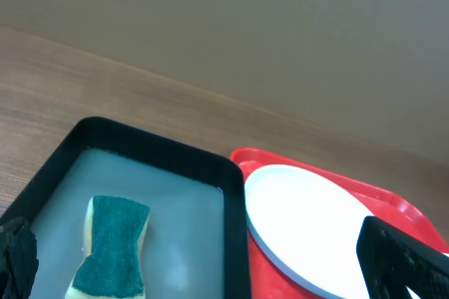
Please find the distance between the green sponge and the gripper's fingertips. (in cm)
Answer: Approx. 15.8 centimetres.
Right or left: which way to slide the gripper toward the tray at 270,275?
Answer: Right.
How far back from the lens is the white plate at 306,214 (cm)?
Answer: Approx. 39.6 centimetres.
Approach-axis distance from fingertips to the tray at 270,275, please. (in cm)
Answer: Approx. 13.7 centimetres.
To get my fingers lined up with the white plate at 306,214, which way and how far do I move sideways (cm)?
Answer: Right 13.5 centimetres.
Wrist camera view: which way, up or down, to aim the gripper at the tray at 270,275?
Answer: Down.
